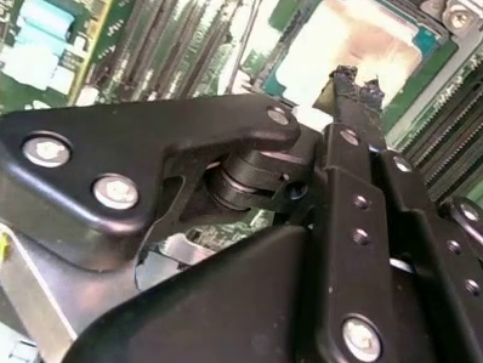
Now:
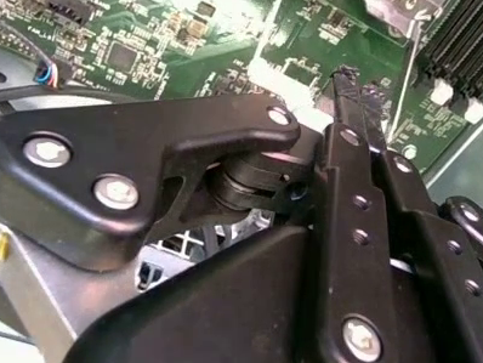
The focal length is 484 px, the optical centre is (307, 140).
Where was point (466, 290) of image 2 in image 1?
on the gripper
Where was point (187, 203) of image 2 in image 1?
on the gripper
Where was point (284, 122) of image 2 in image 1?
on the gripper
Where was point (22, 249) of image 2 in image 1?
on the gripper
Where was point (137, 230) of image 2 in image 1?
on the gripper
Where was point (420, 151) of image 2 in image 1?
hidden
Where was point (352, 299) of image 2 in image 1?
on the gripper
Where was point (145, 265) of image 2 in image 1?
out of view
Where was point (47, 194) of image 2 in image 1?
on the gripper
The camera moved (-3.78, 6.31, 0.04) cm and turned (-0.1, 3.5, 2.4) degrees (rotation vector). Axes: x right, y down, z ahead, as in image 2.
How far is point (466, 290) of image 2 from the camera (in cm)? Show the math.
In image 1: it moves with the camera, so can't triangulate
Depth ≈ 8.2 cm
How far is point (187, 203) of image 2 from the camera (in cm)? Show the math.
In image 1: it moves with the camera, so can't triangulate
Depth ≈ 10.4 cm
